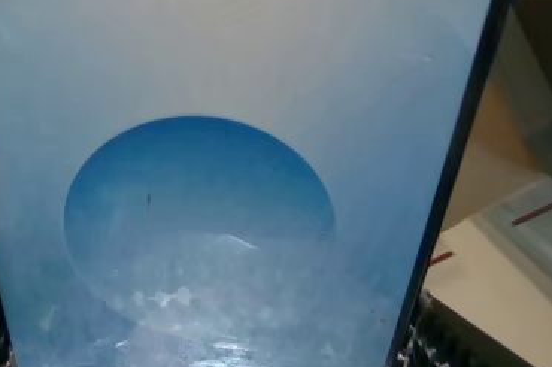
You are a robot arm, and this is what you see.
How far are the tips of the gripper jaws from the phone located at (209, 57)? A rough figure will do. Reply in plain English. Straight-line range from the fingertips to the phone located at (209, 57): 5 cm.
